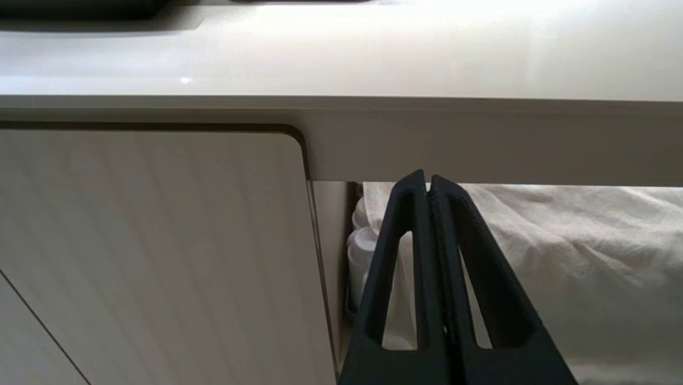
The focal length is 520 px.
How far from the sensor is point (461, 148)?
0.496m

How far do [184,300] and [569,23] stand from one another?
1.875ft

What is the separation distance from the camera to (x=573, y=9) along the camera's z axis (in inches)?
23.57

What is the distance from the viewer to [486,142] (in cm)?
48.7

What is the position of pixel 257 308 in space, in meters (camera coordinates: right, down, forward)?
(-0.107, 0.151, 0.686)

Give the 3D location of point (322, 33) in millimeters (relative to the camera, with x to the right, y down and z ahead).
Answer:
(-19, -171, 575)

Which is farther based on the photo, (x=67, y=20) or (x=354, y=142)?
(x=67, y=20)

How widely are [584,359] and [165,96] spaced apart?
27.74 inches

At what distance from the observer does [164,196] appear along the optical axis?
1.857 feet

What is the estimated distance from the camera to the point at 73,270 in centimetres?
66.8

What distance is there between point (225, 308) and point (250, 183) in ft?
0.754

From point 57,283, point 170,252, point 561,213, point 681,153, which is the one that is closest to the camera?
point 681,153

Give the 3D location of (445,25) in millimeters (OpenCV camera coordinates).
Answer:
(116, -185, 580)

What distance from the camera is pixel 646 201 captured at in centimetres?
76.8

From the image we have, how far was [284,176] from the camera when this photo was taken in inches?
20.85

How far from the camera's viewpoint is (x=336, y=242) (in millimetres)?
736

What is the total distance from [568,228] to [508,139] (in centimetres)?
35.3

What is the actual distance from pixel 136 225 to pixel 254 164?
0.573 feet

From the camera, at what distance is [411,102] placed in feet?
1.535

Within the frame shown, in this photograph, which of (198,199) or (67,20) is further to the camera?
(67,20)

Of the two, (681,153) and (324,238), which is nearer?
(681,153)

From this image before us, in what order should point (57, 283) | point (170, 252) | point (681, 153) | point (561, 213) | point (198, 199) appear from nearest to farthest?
1. point (681, 153)
2. point (198, 199)
3. point (170, 252)
4. point (57, 283)
5. point (561, 213)

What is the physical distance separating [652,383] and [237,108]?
730 millimetres
